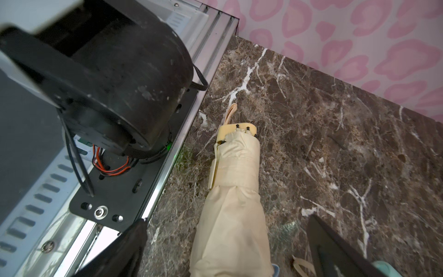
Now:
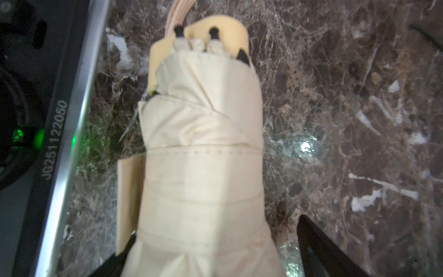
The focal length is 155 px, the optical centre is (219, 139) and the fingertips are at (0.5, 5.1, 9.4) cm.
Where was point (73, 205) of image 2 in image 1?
[169, 180]
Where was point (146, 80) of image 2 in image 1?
[212, 133]
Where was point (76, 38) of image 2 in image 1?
[188, 111]
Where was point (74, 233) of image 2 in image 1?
[167, 194]
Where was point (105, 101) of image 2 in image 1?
[193, 138]
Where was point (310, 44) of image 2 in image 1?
[283, 133]
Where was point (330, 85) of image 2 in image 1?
[292, 152]
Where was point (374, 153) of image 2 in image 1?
[312, 188]
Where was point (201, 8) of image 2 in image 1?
[238, 110]
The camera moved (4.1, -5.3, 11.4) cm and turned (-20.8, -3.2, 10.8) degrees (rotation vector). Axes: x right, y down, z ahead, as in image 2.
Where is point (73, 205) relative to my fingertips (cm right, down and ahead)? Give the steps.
Match in image 1: (169, 180)
Lens distortion: small
Without the rotation = (169, 180) rotated by (20.8, 3.2, -10.8) degrees = (183, 130)
Parallax in x = 183 - 73 = 110 px
Pixels from centre = 183 - 219 = -36 px
Depth = (focal length * move right - pixels from centre * move ahead) / parallax = (155 * 4.1 - (-36) * 11.4) / 110 = (635.5 - (-410.4)) / 110 = 1045.9 / 110 = 9.5 cm
Right of the camera: about -9.1 cm
Down from the camera: about 3.8 cm
From the fingertips = (right, down, depth) - fingertips = (-9.1, 3.8, 9.5) - (0.5, 5.1, 9.4) = (-9.6, -1.3, 0.1) cm
Between the fingers? no
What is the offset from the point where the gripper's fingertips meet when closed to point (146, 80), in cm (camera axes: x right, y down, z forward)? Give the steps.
Match in image 1: (212, 133)
Lens distortion: small
Without the rotation = (212, 133) rotated by (20.8, 3.2, -10.8) degrees = (214, 74)
Parallax in x = 214 - 146 = 68 px
Pixels from centre = 214 - 219 = -5 px
Depth = (focal length * move right - pixels from centre * move ahead) / parallax = (155 * 4.1 - (-5) * 11.4) / 68 = (635.5 - (-57)) / 68 = 692.5 / 68 = 10.2 cm
Right of the camera: about -4.8 cm
Down from the camera: about -3.6 cm
From the fingertips = (right, down, depth) - fingertips = (-4.8, -3.6, 10.2) - (0.5, 5.1, 9.4) = (-5.3, -8.7, 0.8) cm
Between the fingers? no
